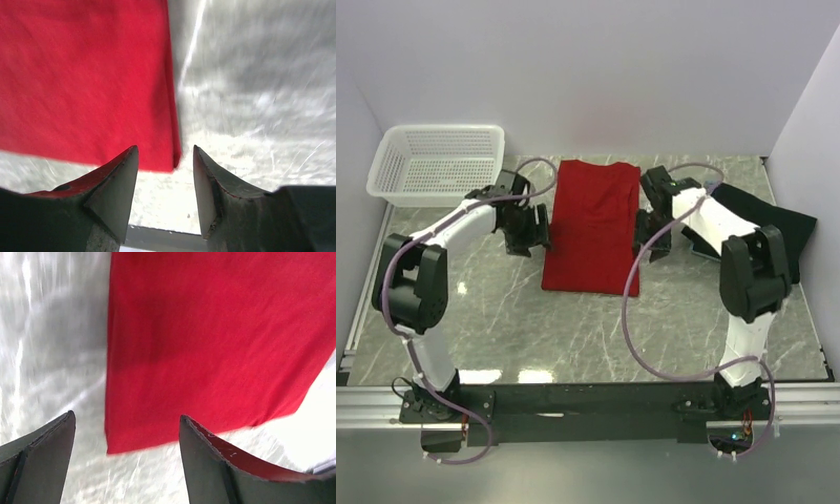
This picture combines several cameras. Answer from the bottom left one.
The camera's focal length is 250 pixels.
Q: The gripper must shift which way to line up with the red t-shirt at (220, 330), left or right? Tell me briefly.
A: Looks like right.
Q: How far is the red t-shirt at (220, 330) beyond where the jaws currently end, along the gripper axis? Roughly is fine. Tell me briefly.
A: 9 cm along the approach axis.
